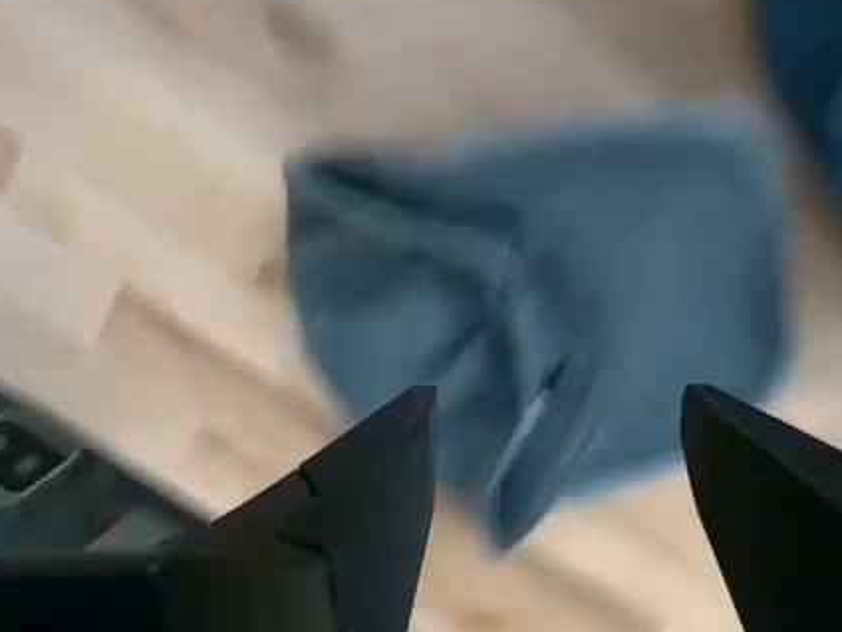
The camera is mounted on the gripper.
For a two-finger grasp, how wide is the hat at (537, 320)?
15.3 cm
